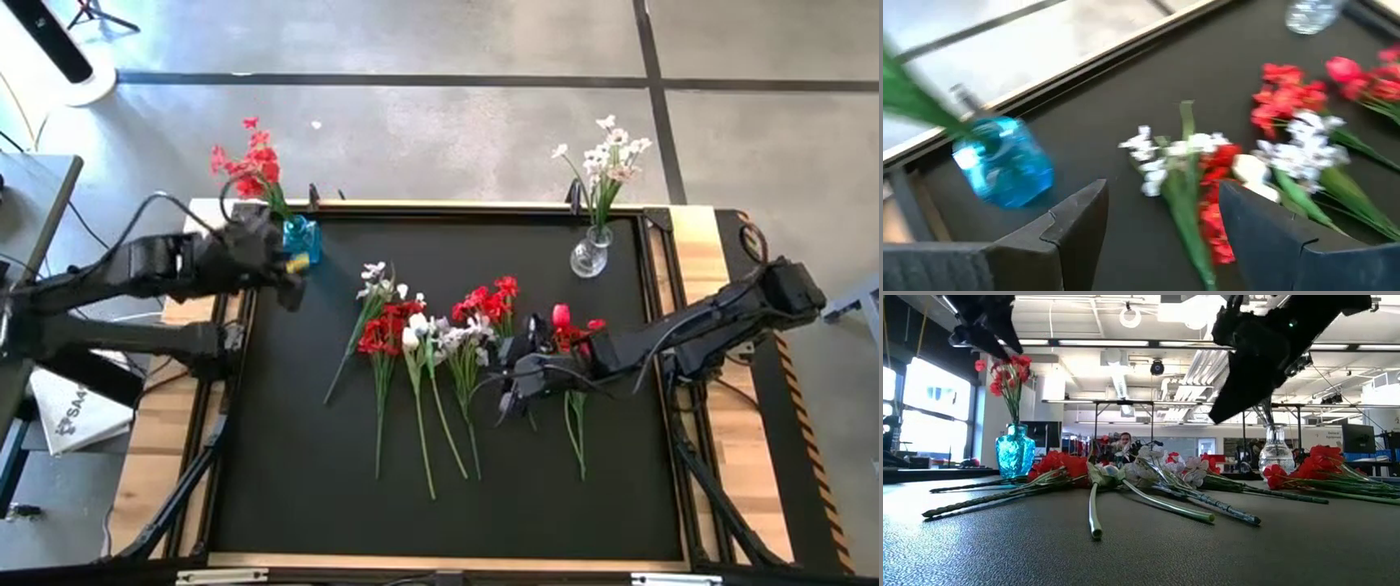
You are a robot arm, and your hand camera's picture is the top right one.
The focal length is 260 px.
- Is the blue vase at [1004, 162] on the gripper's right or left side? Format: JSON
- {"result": "left"}
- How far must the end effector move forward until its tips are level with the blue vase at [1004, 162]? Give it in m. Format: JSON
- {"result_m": 0.140}
